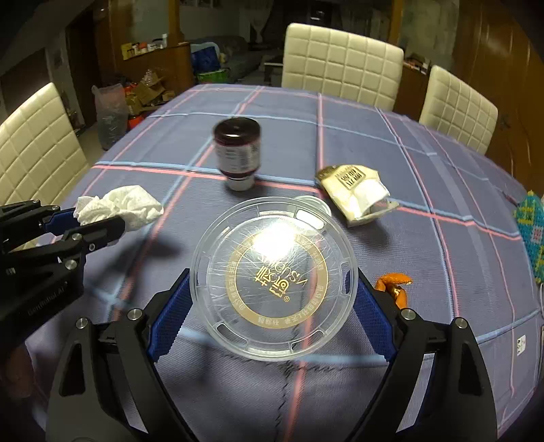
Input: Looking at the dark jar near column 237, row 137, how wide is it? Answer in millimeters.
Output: 39 millimeters
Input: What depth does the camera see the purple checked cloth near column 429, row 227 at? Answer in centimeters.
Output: 19.7 centimeters
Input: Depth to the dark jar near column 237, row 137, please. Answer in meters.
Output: 0.164 meters
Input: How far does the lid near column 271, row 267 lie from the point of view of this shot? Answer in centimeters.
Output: 11.4 centimeters
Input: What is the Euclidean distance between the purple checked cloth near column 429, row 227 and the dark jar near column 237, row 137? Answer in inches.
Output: 9.2 inches
